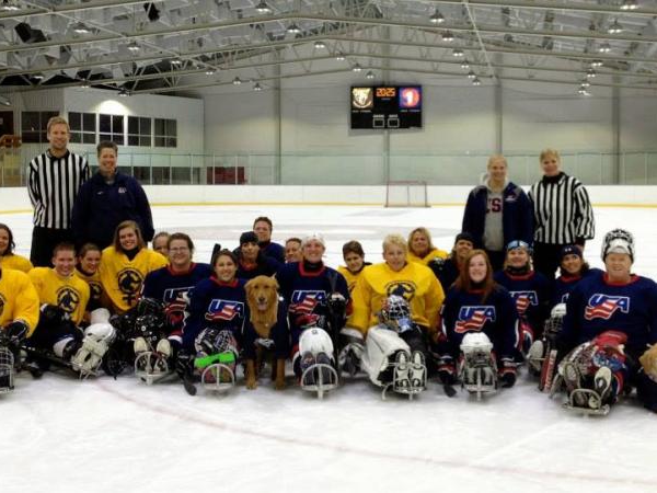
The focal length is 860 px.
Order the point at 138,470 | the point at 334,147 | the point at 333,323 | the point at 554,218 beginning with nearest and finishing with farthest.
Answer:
the point at 138,470, the point at 333,323, the point at 554,218, the point at 334,147

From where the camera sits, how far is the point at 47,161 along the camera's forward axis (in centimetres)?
586

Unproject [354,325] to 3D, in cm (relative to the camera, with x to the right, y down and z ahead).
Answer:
(15, 46, 499)

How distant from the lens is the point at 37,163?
5.89 metres

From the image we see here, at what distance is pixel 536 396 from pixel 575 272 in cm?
103

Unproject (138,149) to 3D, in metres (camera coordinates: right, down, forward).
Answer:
(-7.30, -3.73, 32.67)

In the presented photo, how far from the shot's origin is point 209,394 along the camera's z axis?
4.60m

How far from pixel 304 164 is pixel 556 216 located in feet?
78.7

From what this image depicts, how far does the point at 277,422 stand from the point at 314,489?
3.03 ft

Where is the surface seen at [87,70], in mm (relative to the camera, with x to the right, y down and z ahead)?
(-9113, -6636, 31997)

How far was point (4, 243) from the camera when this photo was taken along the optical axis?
5562mm

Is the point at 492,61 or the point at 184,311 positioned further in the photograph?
the point at 492,61

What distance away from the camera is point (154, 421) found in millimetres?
4098

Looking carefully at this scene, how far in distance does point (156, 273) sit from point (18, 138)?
2736cm

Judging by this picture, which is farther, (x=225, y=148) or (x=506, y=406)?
(x=225, y=148)

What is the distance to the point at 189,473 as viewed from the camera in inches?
132

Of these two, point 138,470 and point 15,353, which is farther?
point 15,353

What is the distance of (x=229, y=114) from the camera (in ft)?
114

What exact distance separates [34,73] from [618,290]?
2720 centimetres

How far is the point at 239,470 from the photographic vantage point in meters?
3.40

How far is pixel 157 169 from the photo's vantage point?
28.0m

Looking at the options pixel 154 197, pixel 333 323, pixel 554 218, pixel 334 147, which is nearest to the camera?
pixel 333 323

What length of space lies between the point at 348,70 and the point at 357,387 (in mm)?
27727
